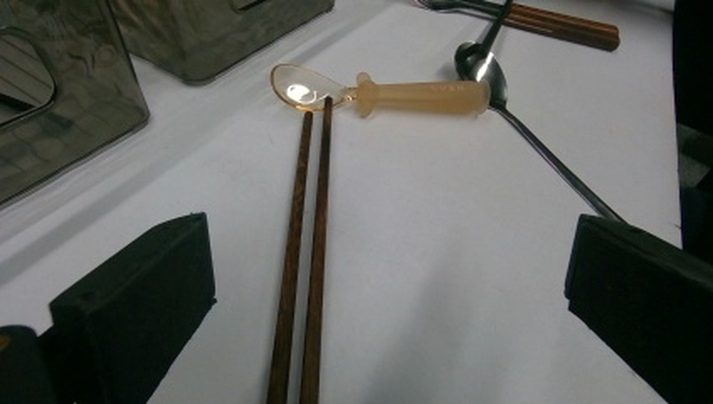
(1) From where this photo was taken, how far away is the amber plastic spoon at (x=421, y=95)?
Solution: 0.216 m
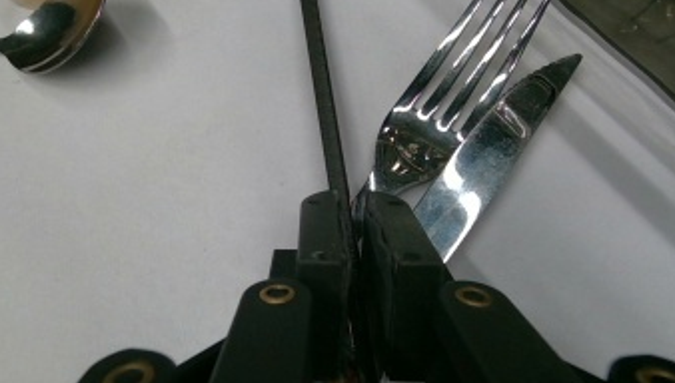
(2) From where this photo was taken, how far away is the fork at (x=432, y=112)?
Solution: 0.129 m
